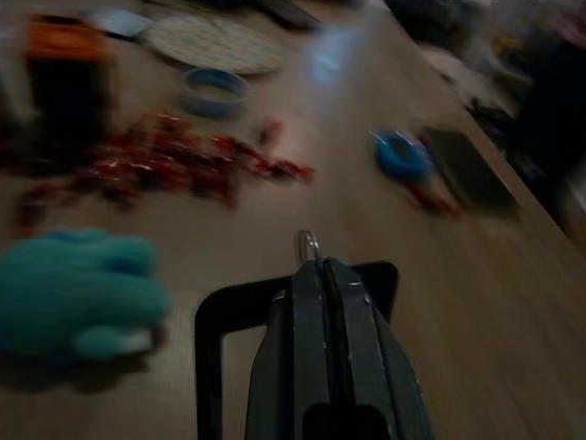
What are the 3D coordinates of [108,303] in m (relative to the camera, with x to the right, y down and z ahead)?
(-0.103, 0.047, 0.232)

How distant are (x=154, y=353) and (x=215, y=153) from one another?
0.212 metres

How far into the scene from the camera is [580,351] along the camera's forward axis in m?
0.343

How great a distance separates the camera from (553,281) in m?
0.404

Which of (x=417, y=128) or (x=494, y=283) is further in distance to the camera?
(x=417, y=128)

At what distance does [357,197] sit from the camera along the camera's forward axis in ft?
1.403

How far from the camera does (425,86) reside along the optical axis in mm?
710

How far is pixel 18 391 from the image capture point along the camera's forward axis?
21.8 cm

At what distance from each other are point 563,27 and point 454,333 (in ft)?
3.389

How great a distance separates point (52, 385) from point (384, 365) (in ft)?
0.728

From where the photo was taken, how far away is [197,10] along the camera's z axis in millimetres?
687

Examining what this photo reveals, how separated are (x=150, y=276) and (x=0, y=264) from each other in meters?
0.081

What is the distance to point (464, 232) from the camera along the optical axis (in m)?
0.429

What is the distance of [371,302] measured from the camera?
8.5 centimetres

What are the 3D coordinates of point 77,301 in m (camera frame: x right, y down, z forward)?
(-0.117, 0.044, 0.224)

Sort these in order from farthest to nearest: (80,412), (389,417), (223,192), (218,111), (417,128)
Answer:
1. (417,128)
2. (218,111)
3. (223,192)
4. (80,412)
5. (389,417)

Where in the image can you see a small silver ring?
(308,246)

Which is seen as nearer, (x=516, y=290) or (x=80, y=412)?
(x=80, y=412)

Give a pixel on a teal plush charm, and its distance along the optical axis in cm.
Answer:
(70, 296), 22.4 cm
